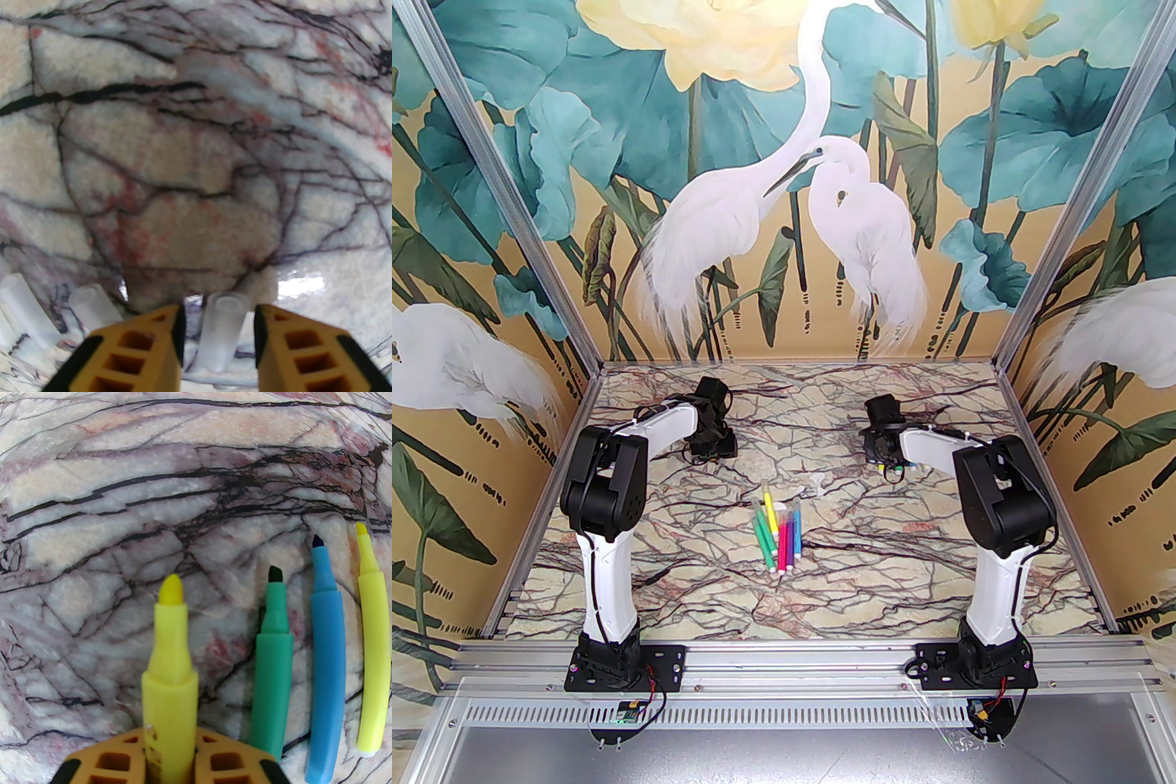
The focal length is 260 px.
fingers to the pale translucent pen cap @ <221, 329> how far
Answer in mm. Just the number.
11
